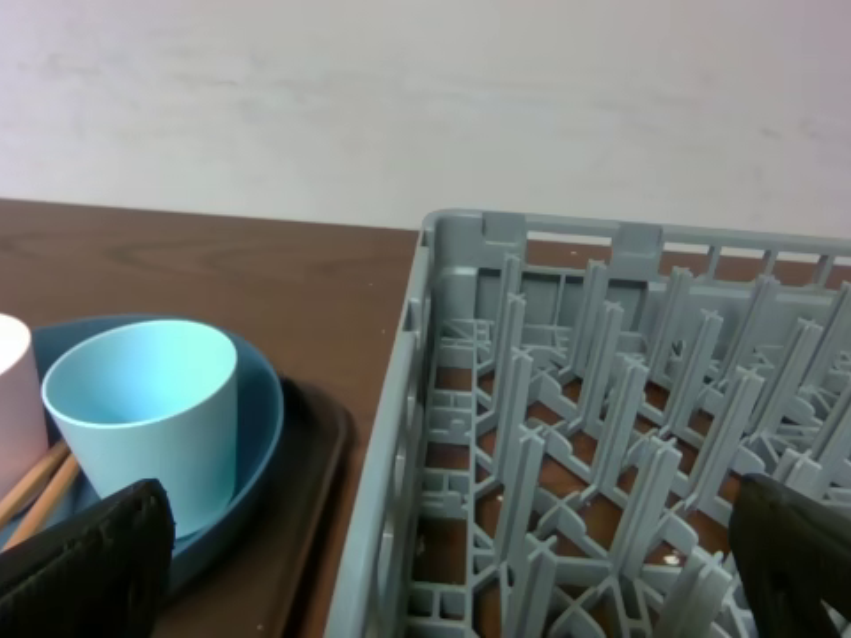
- How do I reposition the tool tip sideways and up or down so it's aimed at the brown tray at 236,603? Use inches. No need to be exact. Return JSON. Count right and down as positive.
- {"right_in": -3, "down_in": 6}
- Before grasping the light blue cup at 137,389, should you move the gripper right? Return JSON.
- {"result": false}
- How far does the TCP still need to travel forward to reach the level of the light blue cup at 137,389? Use inches. No need to be exact. Return JSON.
- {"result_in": 7}
- Compute the depth of the brown tray at 236,603 in camera coordinates. Use inches. No need to be exact. Return JSON.
- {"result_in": 10}
